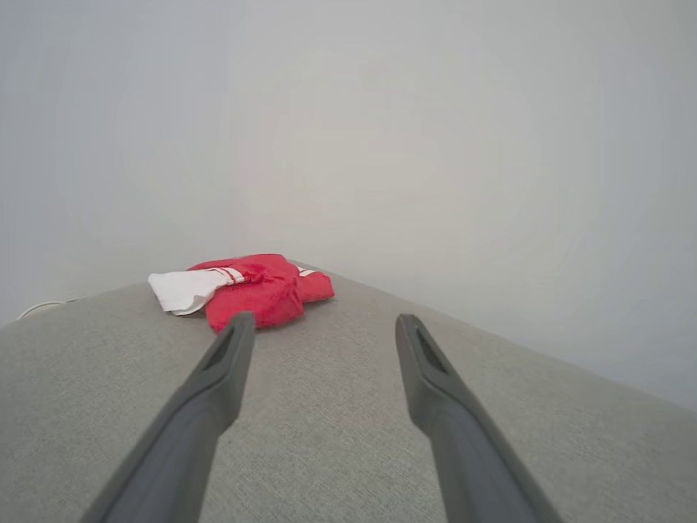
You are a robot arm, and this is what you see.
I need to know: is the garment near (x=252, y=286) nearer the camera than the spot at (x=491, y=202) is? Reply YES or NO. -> YES
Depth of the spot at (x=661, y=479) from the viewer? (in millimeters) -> 241 millimeters
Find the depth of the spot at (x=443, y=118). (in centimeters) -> 62.4 centimeters
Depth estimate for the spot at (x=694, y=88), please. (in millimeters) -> 440 millimeters
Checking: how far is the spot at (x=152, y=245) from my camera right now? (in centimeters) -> 101.2 centimeters
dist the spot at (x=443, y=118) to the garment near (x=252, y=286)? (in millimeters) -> 432 millimeters
